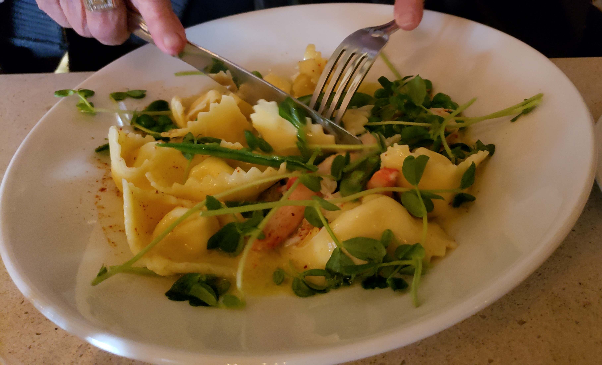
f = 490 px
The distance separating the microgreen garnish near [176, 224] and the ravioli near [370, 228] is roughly 7.3 centimetres.
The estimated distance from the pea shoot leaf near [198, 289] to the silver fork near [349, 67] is 12.2 centimetres.
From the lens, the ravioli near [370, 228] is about 17.9 centimetres away.
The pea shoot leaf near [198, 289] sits 17.0 centimetres from the camera.
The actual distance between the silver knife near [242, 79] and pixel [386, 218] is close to 10.7 centimetres.
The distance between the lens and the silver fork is 22.6 centimetres.
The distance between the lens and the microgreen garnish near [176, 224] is 18.4 centimetres.
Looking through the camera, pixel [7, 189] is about 19.1 centimetres away.
